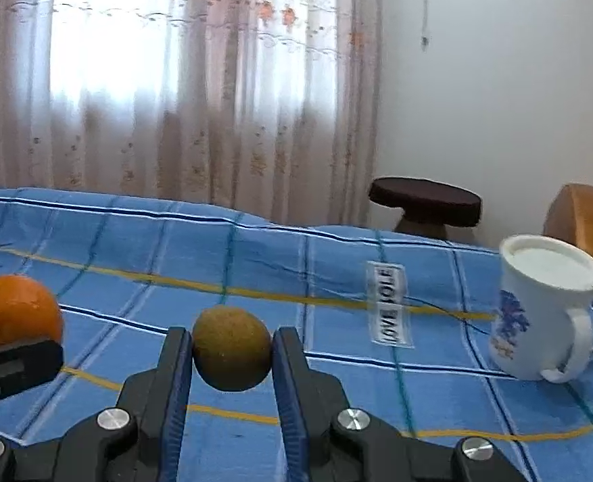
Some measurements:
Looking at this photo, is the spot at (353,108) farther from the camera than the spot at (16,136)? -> Yes.
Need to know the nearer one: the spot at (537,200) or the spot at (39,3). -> The spot at (39,3).
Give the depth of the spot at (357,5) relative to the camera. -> 2.12 m.
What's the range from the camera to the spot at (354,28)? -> 2.14 m.
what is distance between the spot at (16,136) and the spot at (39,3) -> 0.40 m.
